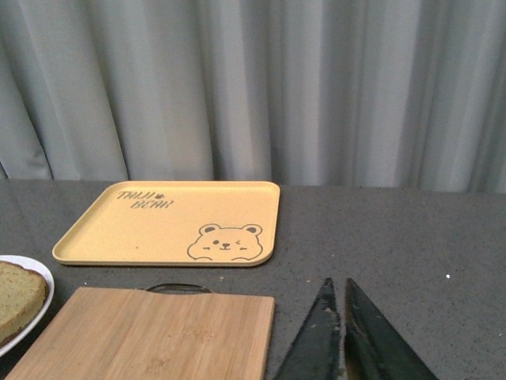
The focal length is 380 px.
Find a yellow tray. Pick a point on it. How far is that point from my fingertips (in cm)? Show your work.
Where the fingertips would meet: pixel (327, 288), depth ≈ 10.0 cm
Yellow tray: pixel (206, 223), depth ≈ 61.7 cm
Forward = object depth - fingertip depth = 61.7 - 10.0 = 51.7 cm
Right of the fingertips ≈ -15.5 cm
Down from the fingertips ≈ 1.3 cm
Total distance = sqrt(forward^2 + right^2 + down^2) = sqrt(51.7^2 + (-15.5)^2 + 1.3^2) = 54.0 cm
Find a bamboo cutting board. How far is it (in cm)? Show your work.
Location: (125, 358)
Opposite edges: (23, 357), (265, 357)
Apparent size = 265 - 23 = 242 px
True size ≈ 24.6 cm
Depth = focal length * true size / apparent size = 380 * 24.6 / 242 = 38.6 cm
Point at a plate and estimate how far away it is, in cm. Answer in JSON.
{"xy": [24, 262], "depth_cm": 48.2}
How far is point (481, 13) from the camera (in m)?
0.567
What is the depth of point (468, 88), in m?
0.622
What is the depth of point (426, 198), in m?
0.688
